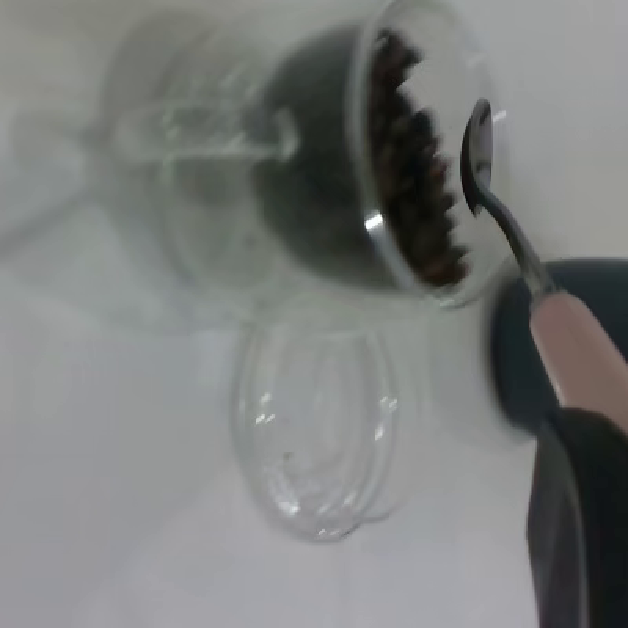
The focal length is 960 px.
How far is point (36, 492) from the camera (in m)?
0.245
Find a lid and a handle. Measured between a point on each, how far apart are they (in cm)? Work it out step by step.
Lid: pixel (324, 412), depth ≈ 34.9 cm
Handle: pixel (164, 132), depth ≈ 29.2 cm
Gap across the image ≈ 10.7 cm
Depth gap = 34.9 - 29.2 = 5.7 cm
Total distance = sqrt(gap across the image^2 + depth gap^2) = sqrt(10.7^2 + 5.7^2) = 12.1 cm
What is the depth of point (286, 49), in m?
0.349
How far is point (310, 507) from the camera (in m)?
0.338
